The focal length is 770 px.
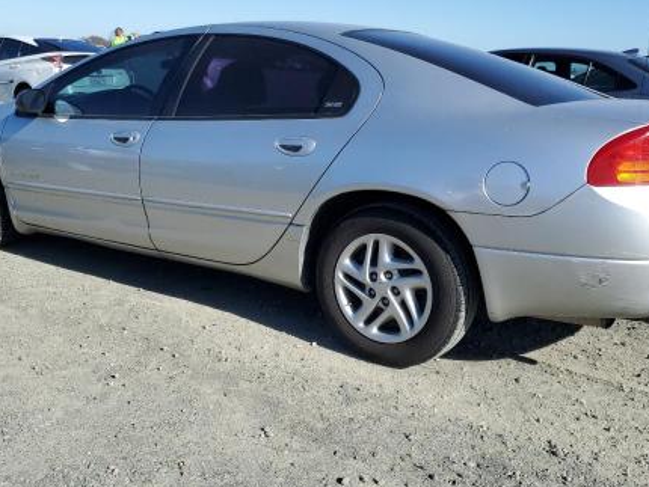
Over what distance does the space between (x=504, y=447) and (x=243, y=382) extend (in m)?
1.09

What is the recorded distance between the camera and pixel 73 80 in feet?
14.8

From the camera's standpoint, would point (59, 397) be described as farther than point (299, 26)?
No

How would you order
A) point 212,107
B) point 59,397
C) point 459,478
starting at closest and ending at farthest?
point 459,478, point 59,397, point 212,107

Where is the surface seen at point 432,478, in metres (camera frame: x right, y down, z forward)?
(0.36, 0.78, 2.57)

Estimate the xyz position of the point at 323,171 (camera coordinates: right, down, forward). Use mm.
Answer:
(-4, -321, 3380)

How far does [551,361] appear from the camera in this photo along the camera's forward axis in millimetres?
3506

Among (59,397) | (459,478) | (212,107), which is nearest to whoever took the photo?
(459,478)

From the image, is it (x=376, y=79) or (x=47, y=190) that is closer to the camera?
(x=376, y=79)

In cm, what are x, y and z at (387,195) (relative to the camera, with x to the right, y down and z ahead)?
(27, -21, 331)

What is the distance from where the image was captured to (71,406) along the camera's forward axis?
2.98m

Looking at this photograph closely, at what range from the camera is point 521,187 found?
2.95 meters

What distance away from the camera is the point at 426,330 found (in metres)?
3.24

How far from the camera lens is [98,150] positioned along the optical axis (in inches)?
165

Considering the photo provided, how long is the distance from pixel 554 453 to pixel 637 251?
792 mm

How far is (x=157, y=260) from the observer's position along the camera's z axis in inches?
196

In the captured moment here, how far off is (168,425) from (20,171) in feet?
8.07

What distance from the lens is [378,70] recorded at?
136 inches

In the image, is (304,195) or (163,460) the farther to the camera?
(304,195)

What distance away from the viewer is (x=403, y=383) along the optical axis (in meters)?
3.24

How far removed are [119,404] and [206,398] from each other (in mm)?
333

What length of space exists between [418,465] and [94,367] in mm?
1499

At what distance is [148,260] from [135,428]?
2256 mm
